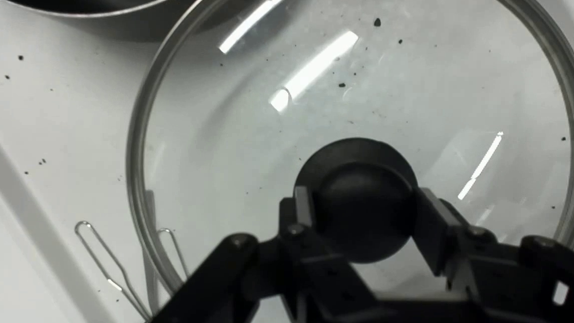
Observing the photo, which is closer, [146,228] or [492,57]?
[146,228]

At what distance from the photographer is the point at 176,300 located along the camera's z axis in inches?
3.62

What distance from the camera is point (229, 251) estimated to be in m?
0.112

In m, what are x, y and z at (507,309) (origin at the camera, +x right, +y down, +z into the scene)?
(0.051, 0.034, 0.083)

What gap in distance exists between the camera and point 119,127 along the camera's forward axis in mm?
317

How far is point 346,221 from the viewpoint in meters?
0.165

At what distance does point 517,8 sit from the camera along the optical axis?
0.197 metres

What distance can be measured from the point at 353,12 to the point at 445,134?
0.120 m

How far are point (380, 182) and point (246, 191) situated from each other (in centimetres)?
16.7

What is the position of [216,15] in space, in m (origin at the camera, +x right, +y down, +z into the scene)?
(-0.056, -0.117, 0.298)

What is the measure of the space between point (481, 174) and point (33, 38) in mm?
386

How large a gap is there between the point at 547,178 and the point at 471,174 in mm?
57

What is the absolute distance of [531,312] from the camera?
3.25 inches

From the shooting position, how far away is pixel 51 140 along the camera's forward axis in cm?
32.5

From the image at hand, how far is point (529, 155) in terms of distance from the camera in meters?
0.284

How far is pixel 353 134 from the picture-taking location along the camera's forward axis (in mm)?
297

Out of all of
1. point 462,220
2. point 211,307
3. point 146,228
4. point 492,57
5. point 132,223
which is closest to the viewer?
point 211,307

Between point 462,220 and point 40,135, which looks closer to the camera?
point 462,220

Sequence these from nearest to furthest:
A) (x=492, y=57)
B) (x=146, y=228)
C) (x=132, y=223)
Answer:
(x=146, y=228)
(x=492, y=57)
(x=132, y=223)

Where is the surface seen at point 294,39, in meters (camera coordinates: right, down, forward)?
(0.006, -0.096, 0.294)

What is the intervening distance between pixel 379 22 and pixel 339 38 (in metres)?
0.032

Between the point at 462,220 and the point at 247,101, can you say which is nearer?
the point at 462,220

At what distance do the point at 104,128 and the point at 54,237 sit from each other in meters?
0.112
